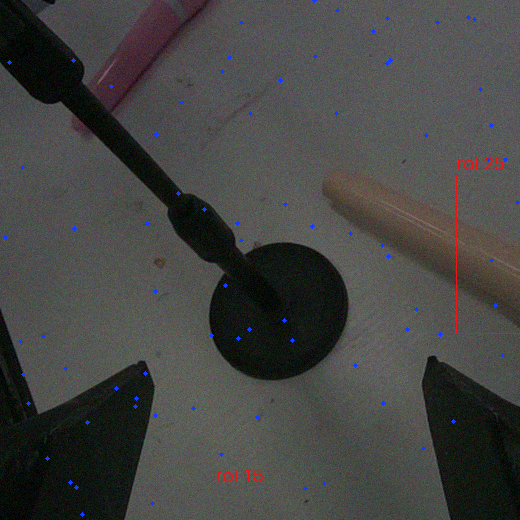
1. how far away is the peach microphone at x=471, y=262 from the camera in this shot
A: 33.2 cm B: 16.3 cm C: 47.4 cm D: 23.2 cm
A
